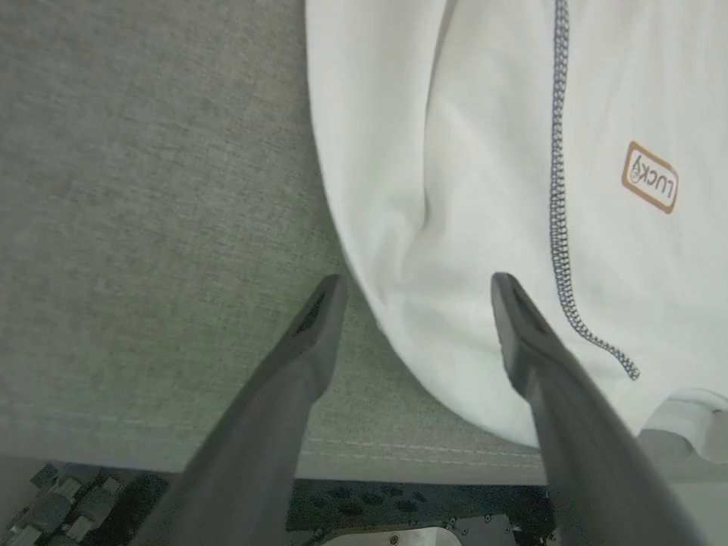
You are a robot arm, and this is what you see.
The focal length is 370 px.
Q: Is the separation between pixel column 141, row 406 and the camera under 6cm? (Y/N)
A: N.
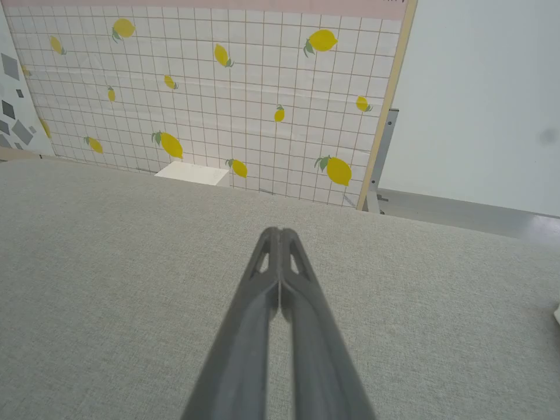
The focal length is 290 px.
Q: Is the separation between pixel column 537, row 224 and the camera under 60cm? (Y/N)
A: N.
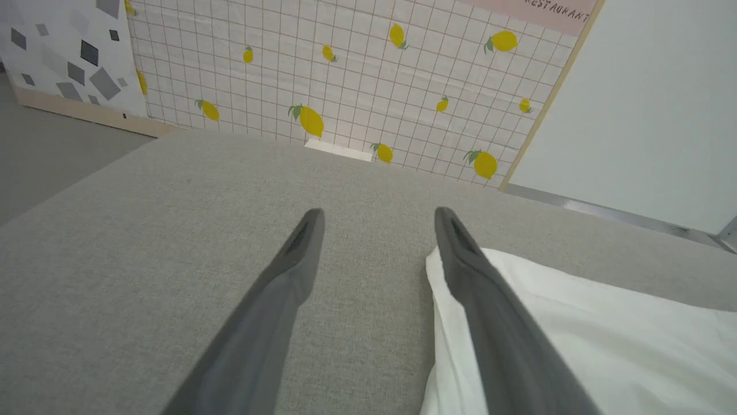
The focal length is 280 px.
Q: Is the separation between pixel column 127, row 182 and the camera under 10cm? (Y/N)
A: N.
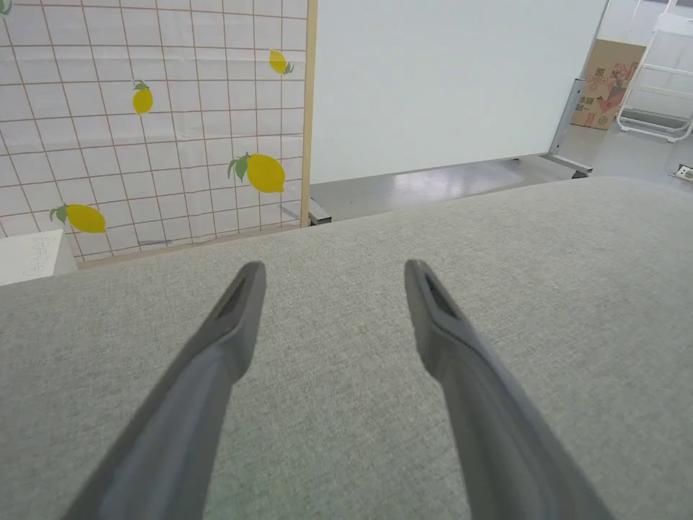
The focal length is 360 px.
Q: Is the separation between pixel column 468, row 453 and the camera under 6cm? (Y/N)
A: N.
